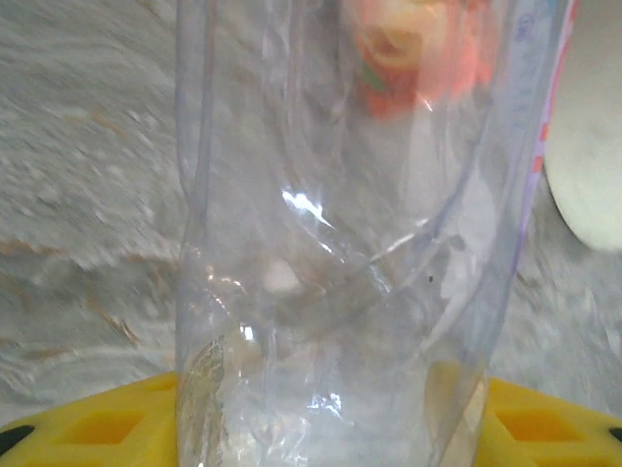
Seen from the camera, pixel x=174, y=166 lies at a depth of 160 millimetres.
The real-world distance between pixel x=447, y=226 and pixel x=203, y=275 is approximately 152 millimetres.
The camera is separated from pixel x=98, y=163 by 146 millimetres.
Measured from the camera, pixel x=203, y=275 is 168 millimetres away.
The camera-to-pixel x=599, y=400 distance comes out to 358 millimetres.
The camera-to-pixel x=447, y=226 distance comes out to 245 millimetres.
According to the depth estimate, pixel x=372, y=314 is 216 millimetres from the camera.
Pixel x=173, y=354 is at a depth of 161 millimetres.
